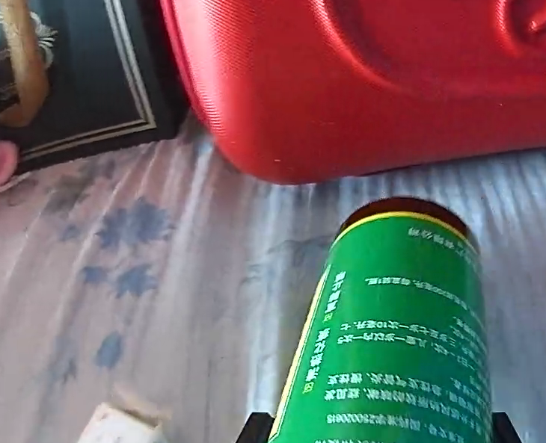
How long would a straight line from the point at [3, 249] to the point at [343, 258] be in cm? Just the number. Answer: 21.9
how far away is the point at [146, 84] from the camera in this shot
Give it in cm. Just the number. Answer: 26.2
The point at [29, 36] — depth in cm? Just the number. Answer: 22.7
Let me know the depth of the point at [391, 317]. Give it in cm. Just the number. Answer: 9.7
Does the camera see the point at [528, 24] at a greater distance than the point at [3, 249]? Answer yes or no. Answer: No
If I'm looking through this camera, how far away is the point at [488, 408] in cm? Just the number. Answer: 9.0
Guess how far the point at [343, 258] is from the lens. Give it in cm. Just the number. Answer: 12.2
